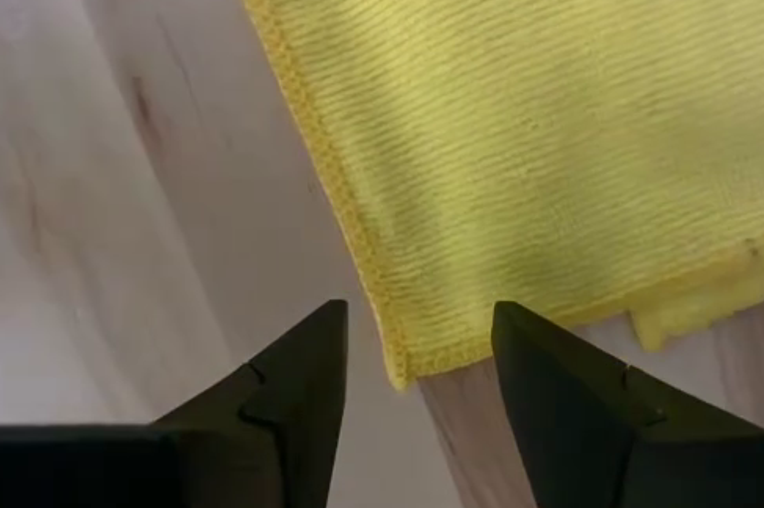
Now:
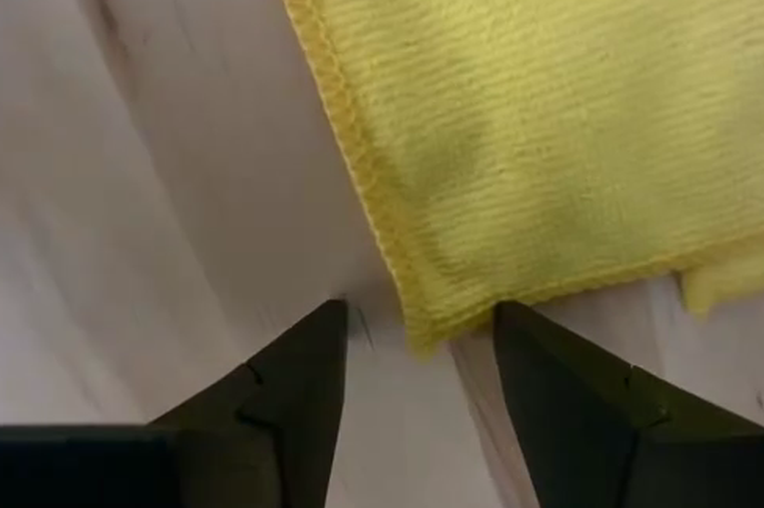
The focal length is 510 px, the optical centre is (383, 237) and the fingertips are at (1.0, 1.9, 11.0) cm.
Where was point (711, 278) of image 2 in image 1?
[659, 316]
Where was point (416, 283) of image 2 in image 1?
[394, 318]
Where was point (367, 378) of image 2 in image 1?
[352, 411]
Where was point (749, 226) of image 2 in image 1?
[685, 264]
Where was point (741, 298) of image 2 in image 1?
[687, 335]
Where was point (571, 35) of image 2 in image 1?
[506, 111]
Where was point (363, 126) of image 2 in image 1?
[348, 188]
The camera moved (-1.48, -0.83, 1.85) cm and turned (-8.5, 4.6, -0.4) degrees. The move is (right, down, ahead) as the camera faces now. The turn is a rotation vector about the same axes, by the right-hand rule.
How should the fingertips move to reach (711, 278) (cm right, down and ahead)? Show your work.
In image 1: (659, 316)
Lens distortion: small
Without the rotation = (659, 316) rotated by (8.5, -4.6, 0.4) degrees = (605, 240)
Disparity in x = 605 - 711 = -106 px
Pixels from centre = 605 - 383 = 222 px
Depth = (focal length * move right - pixels from centre * move ahead) / disparity = (510 * (-1.48) - 222 * 1.85) / (-106) = (-754.8 - 410.7) / (-106) = -1165.5 / (-106) = 11.0 cm
Right of the camera = (x - centre x) * depth / focal length = (711 - 383) * 11.0 / 510 = 7.1 cm
Down from the camera = (y - centre y) * depth / focal length = (278 - 237) * 11.0 / 510 = 0.9 cm
Offset = (right, down, depth) - fingertips = (7.1, 0.9, 11.0) - (1.0, 1.9, 11.0) = (6.1, -1.0, 0.0) cm
Would closing now pinch that exact spot? no
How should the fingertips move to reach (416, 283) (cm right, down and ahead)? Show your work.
In image 1: (394, 318)
Lens distortion: small
Without the rotation = (394, 318) rotated by (8.5, -4.6, 0.4) degrees = (353, 242)
Disparity in x = 353 - 416 = -63 px
Pixels from centre = 353 - 383 = -30 px
Depth = (focal length * move right - pixels from centre * move ahead) / disparity = (510 * (-1.48) - (-30) * 1.85) / (-63) = (-754.8 - (-55.5)) / (-63) = -699.3 / (-63) = 11.1 cm
Right of the camera = (x - centre x) * depth / focal length = (416 - 383) * 11.1 / 510 = 0.7 cm
Down from the camera = (y - centre y) * depth / focal length = (283 - 237) * 11.1 / 510 = 1.0 cm
Offset = (right, down, depth) - fingertips = (0.7, 1.0, 11.1) - (1.0, 1.9, 11.0) = (-0.3, -0.9, 0.1) cm
Would closing now pinch that exact spot? yes
